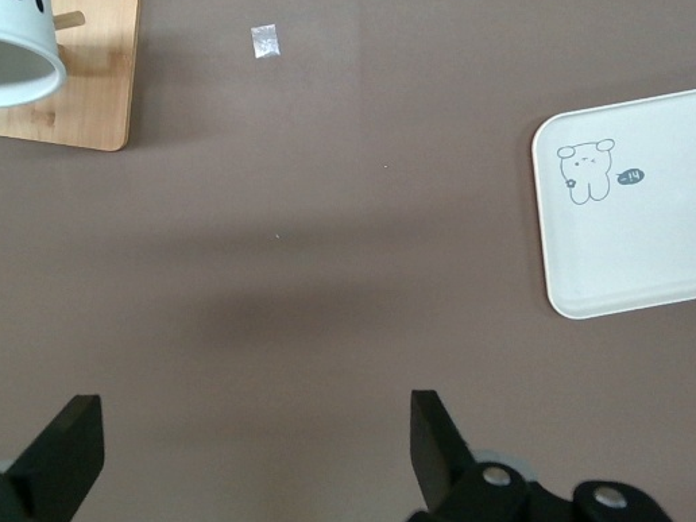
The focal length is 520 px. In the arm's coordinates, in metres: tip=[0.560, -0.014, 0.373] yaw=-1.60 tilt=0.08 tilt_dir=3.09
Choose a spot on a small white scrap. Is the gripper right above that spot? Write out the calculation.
Small white scrap: pixel (266, 45)
Spot straight below the gripper: (283, 204)
Offset right in the picture ≈ -0.014 m
Offset up in the picture ≈ 0.159 m
Picture right, in the arm's axes = (cos(yaw), sin(yaw)) = (cos(-1.60), sin(-1.60)) = (-0.029, -1.000)
Picture up, in the arm's axes = (-sin(yaw), cos(yaw)) = (1.000, -0.029)
Move = offset right × picture right + offset up × picture up = -0.014 × (-0.029, -1.000) + 0.159 × (1.000, -0.029) = (0.159, 0.009) m
Goal = tip + move = (0.560, -0.014) + (0.159, 0.009) = (0.719, -0.005) m
Distance to move = √(0.159² + 0.009²) = 0.159 m
Lined up (within 0.02 m)? 0.159 ≥ 0.02, so no
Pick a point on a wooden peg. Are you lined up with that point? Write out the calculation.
Wooden peg: pixel (70, 19)
Spot straight below the gripper: (283, 204)
Offset right in the picture ≈ -0.143 m
Offset up in the picture ≈ 0.159 m
Picture right, in the arm's axes = (cos(yaw), sin(yaw)) = (cos(-1.60), sin(-1.60)) = (-0.029, -1.000)
Picture up, in the arm's axes = (-sin(yaw), cos(yaw)) = (1.000, -0.029)
Move = offset right × picture right + offset up × picture up = -0.143 × (-0.029, -1.000) + 0.159 × (1.000, -0.029) = (0.163, 0.138) m
Goal = tip + move = (0.560, -0.014) + (0.163, 0.138) = (0.723, 0.124) m
Distance to move = √(0.163² + 0.138²) = 0.214 m
Lined up (within 0.02 m)? 0.214 ≥ 0.02, so no
